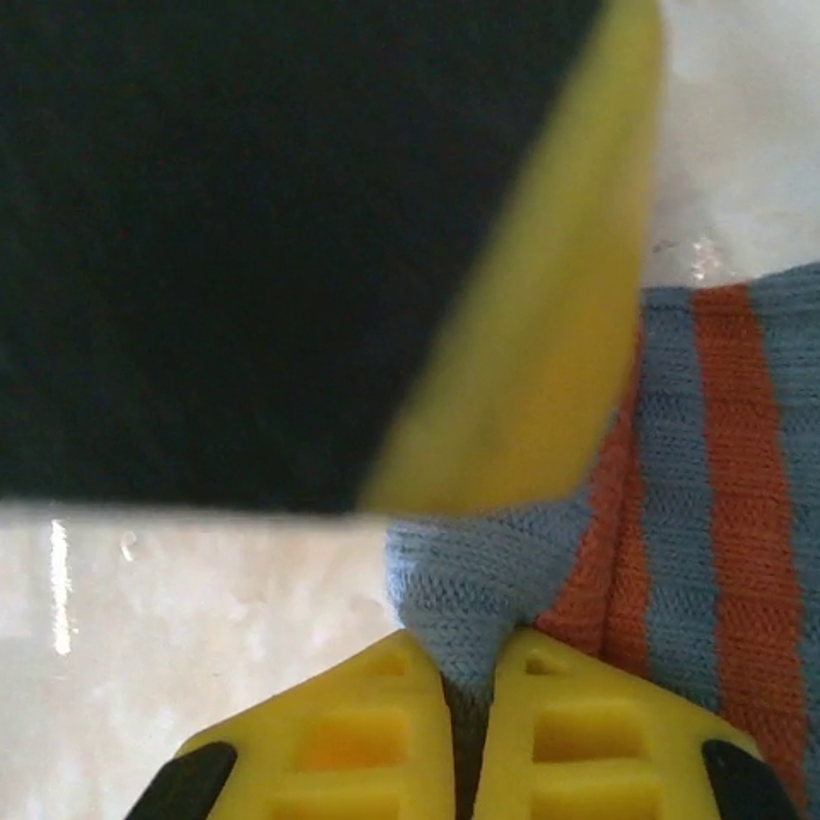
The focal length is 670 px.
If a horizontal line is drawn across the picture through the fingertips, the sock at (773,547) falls above it.
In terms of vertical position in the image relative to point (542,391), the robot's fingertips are further down.
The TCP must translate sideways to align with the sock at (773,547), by 42 millimetres right.
